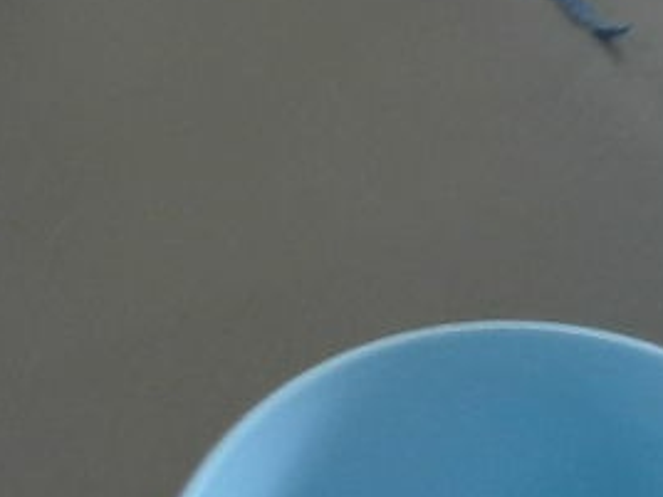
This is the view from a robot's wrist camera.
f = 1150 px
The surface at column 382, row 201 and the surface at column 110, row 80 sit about 157 mm from each other.
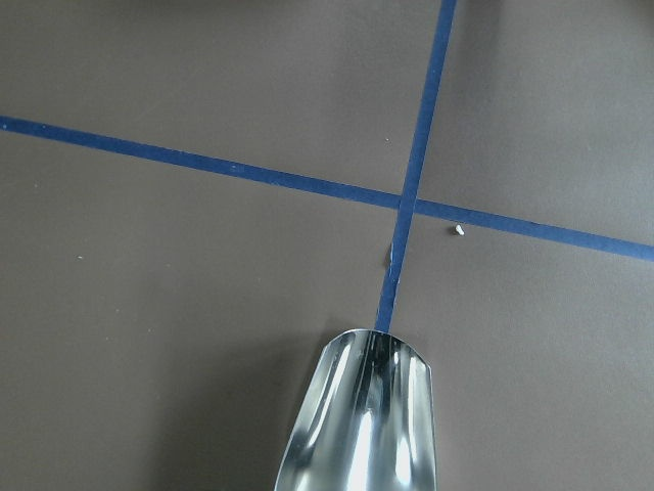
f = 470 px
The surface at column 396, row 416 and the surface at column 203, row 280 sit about 156 mm from each other.
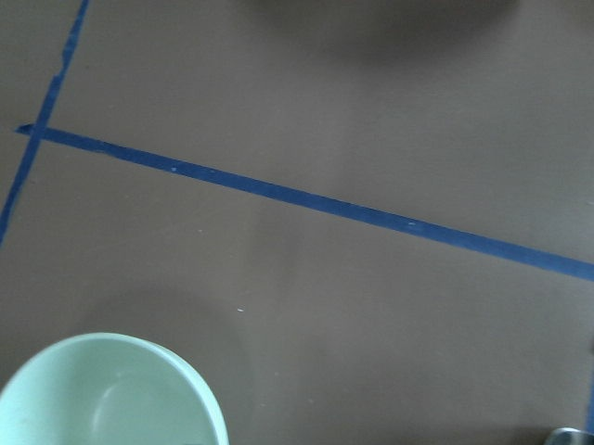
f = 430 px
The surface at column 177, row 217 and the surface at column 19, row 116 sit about 152 mm from each other.
